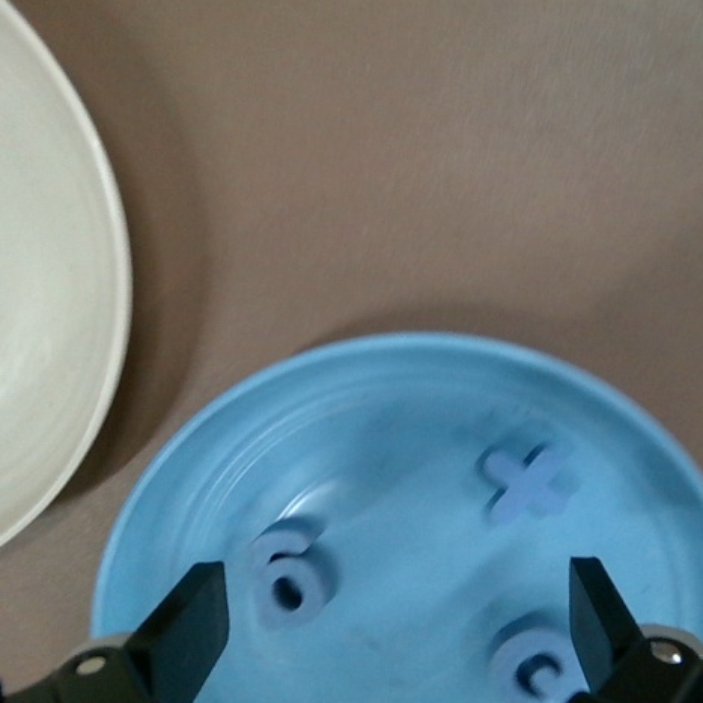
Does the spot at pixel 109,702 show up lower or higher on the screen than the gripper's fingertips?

lower

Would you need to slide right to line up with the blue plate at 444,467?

yes

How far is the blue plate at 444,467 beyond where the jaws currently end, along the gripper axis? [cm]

3.0

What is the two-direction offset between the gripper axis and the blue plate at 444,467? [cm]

right 1.4, then up 2.1

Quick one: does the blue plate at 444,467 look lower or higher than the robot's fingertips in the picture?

higher

